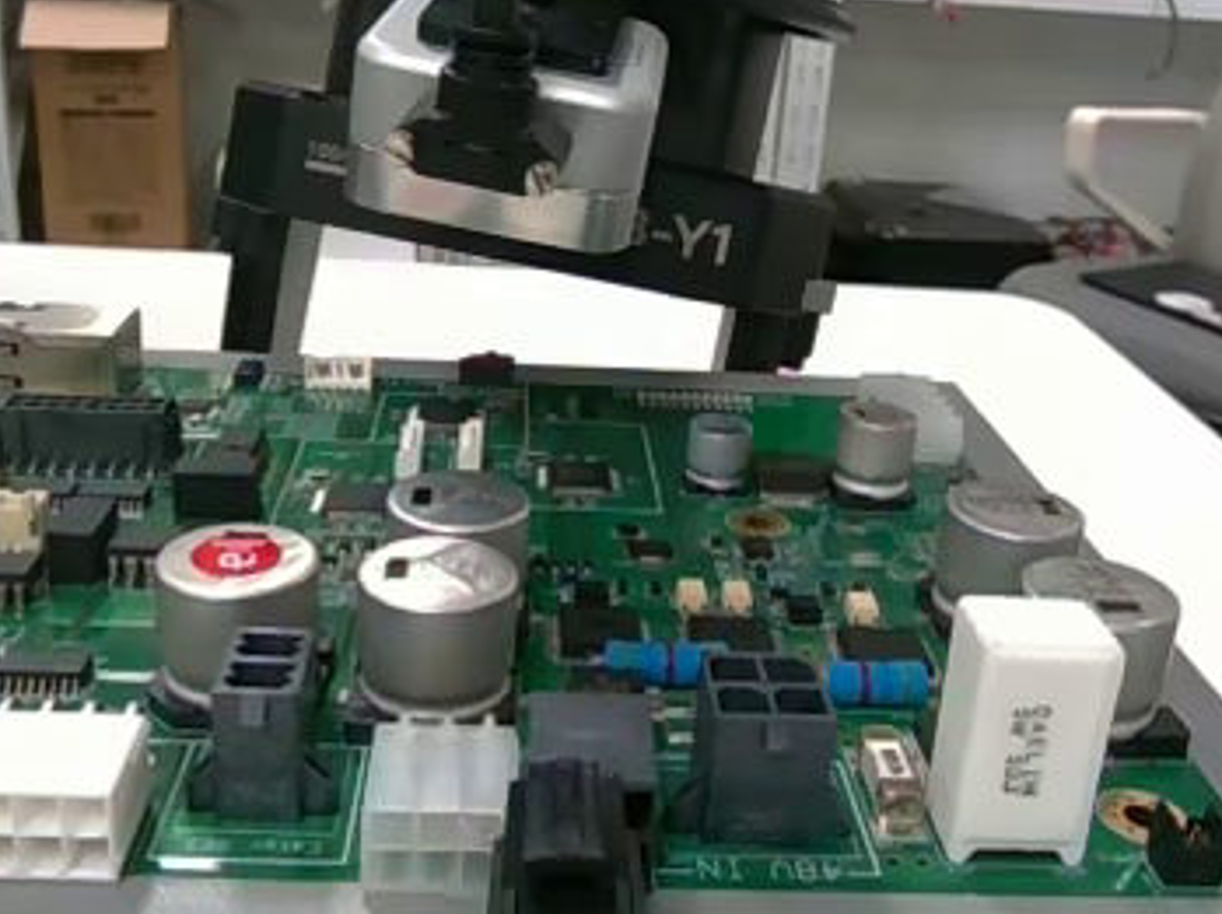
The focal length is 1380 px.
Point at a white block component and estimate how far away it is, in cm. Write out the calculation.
Pixel: (1024, 712)
Endpoints: (1005, 850), (1045, 601)
Apparent size = √((1045 - 1005)² + (850 - 601)²) = 252 px
Actual size ≈ 2.5 cm
Distance = focal length × actual size / apparent size = 1380 × 2.5 / 252 = 13.7 cm
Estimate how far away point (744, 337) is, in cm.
27.4
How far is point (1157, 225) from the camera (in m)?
2.080
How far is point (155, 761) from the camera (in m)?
0.147
